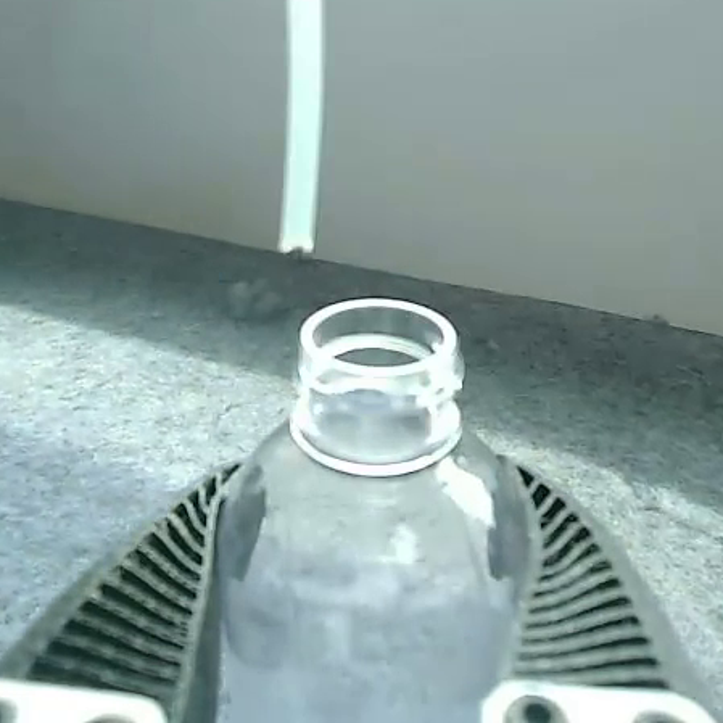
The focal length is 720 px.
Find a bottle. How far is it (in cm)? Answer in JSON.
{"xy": [375, 546], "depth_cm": 9.4}
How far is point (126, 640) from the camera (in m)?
0.08
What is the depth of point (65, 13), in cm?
52.6
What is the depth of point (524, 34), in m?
0.41
